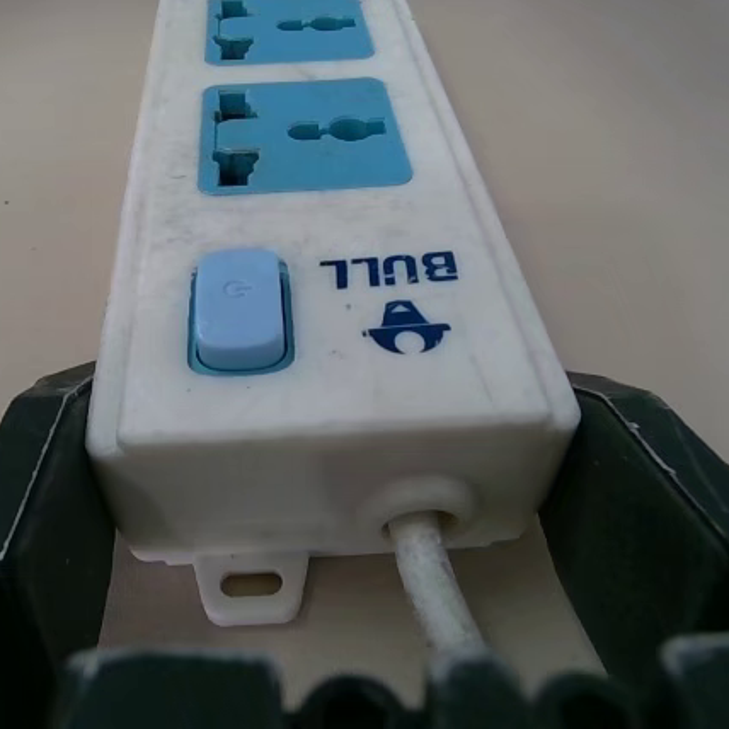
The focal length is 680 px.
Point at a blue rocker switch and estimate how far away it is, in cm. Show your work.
Position in the image: (237, 315)
Edge pixels: (193, 309), (283, 309)
Apparent size = 283 - 193 = 90 px
Physical size ≈ 1.1 cm
Depth = focal length * physical size / apparent size = 680 * 1.1 / 90 = 8.3 cm
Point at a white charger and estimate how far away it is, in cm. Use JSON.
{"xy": [329, 367], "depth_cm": 7.7}
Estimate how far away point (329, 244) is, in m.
0.091
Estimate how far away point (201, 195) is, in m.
0.100
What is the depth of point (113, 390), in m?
0.076
